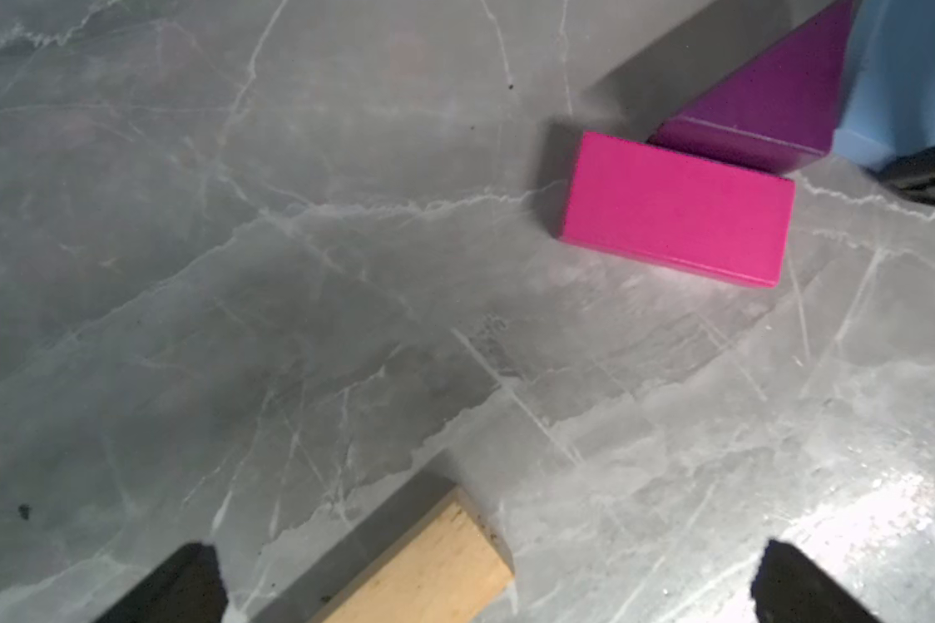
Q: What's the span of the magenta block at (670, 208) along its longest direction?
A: Around 6.1 centimetres long.
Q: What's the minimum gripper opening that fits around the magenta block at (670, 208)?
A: I'd put it at 3.0 centimetres.
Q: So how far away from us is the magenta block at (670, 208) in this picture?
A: The magenta block at (670, 208) sits about 15.5 centimetres away.
